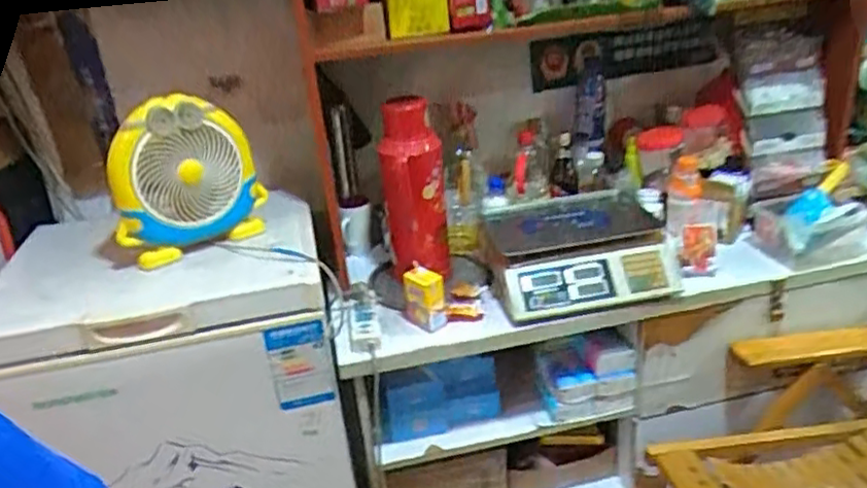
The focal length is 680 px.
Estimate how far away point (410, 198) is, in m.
1.349
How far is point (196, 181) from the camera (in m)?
1.137
